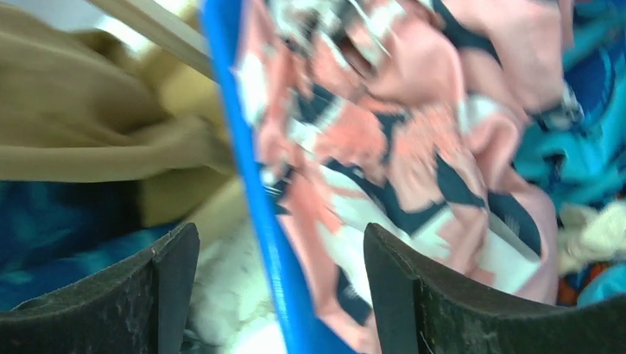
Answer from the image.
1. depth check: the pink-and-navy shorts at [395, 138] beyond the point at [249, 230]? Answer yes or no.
no
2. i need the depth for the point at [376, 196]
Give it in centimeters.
Depth: 23.7 cm.
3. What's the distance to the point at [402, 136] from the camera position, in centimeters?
About 22.9 cm.
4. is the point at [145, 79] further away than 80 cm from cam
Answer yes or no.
no
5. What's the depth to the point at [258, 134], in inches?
The camera is 10.2 in from the point at [258, 134].
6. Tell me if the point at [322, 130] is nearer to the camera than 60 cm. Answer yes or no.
yes
